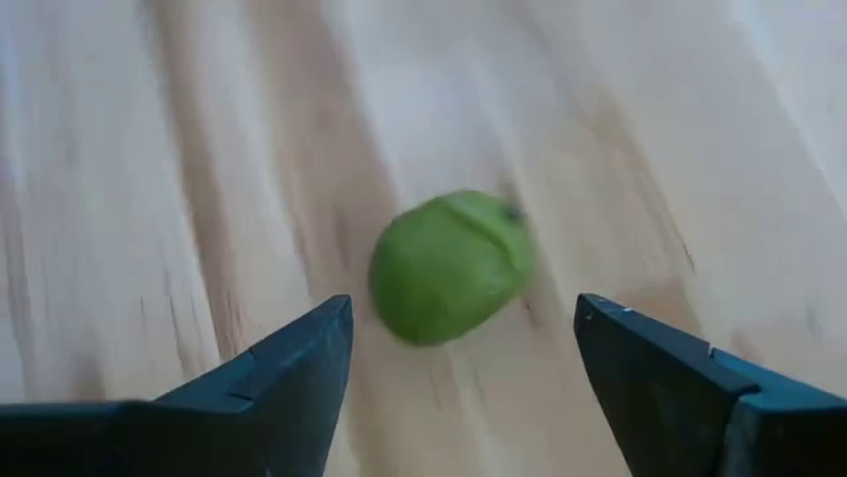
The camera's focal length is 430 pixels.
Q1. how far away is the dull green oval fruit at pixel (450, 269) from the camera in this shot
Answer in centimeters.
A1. ~12.5 centimeters.

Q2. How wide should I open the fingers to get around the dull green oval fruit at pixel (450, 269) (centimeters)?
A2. ~5.3 centimeters.

